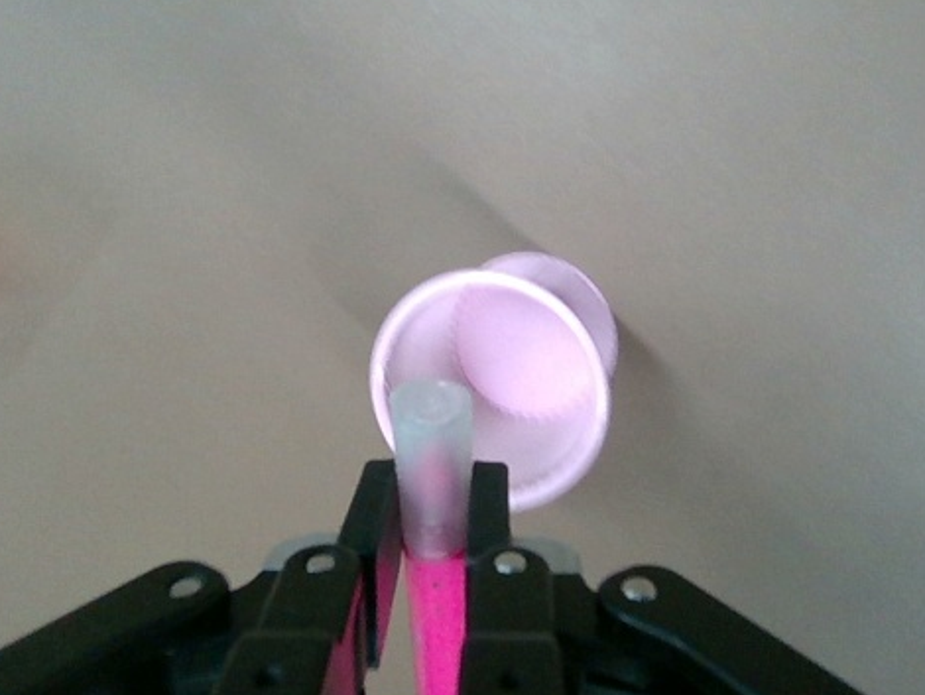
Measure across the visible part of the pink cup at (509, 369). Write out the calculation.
True size ≈ 8.6 cm
Opposite edges: (393, 309), (606, 420)
Size in pixels = √((606 − 393)² + (420 − 309)²) = 240 px
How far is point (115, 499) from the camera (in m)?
0.439
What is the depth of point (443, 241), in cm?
37.1
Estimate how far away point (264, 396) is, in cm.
40.6
